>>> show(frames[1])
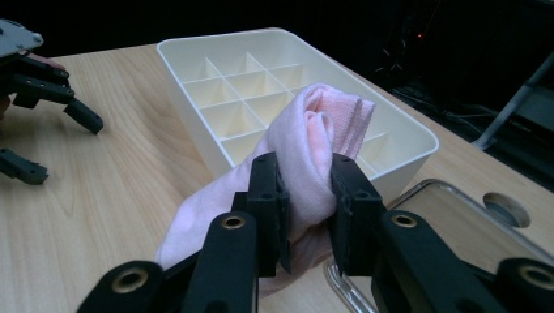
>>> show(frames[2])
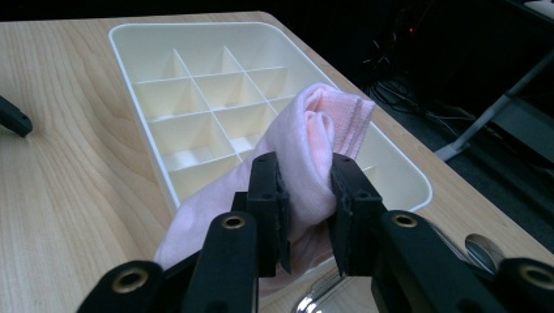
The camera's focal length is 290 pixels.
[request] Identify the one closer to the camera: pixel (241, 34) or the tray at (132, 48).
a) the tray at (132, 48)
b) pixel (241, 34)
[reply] a) the tray at (132, 48)
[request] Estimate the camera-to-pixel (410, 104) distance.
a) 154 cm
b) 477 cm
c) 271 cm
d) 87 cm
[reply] a) 154 cm
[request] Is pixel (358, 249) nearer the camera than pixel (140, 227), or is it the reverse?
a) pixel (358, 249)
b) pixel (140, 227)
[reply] a) pixel (358, 249)
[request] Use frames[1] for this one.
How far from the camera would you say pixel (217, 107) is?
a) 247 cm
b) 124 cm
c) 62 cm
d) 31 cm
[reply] d) 31 cm
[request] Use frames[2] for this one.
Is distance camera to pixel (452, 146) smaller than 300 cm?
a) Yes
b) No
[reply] a) Yes
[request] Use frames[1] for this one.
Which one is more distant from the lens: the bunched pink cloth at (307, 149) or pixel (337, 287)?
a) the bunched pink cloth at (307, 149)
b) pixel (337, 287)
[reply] b) pixel (337, 287)
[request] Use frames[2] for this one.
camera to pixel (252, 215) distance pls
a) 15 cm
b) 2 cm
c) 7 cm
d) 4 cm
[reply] c) 7 cm
